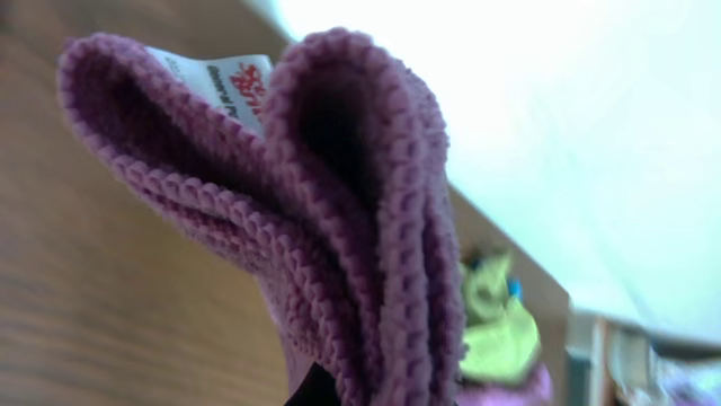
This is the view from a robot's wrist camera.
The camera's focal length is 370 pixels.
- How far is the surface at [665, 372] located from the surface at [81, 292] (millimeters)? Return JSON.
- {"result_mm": 1622}
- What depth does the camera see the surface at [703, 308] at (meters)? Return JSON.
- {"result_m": 0.956}
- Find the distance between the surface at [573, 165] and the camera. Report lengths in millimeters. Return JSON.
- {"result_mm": 513}
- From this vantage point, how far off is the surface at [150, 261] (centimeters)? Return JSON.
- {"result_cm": 25.8}
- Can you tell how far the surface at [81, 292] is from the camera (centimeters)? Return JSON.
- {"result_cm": 22.9}
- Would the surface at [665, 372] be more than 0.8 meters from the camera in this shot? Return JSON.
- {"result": true}
